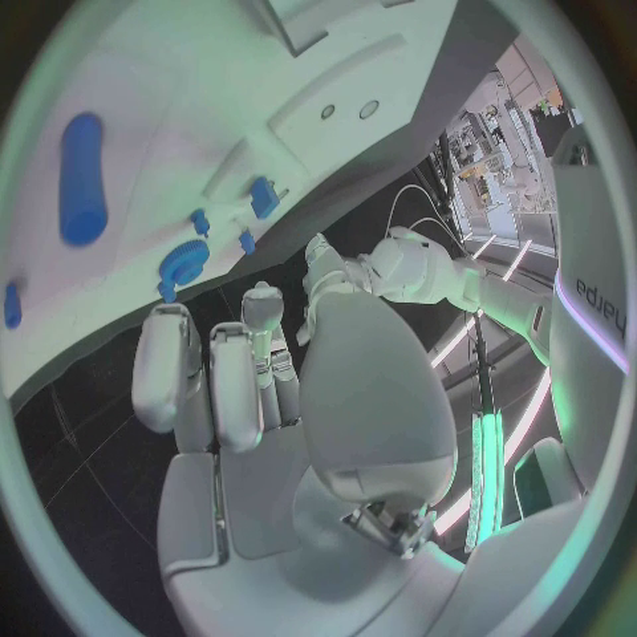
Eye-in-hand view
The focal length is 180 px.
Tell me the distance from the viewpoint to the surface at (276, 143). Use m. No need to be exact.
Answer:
0.12 metres
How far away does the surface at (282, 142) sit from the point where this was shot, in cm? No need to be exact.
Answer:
12 centimetres
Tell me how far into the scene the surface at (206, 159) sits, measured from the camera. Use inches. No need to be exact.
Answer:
3 inches
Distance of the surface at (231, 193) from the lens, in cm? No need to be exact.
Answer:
13 centimetres
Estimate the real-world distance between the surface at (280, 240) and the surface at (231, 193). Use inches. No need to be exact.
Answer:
11 inches
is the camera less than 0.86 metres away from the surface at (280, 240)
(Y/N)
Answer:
Y
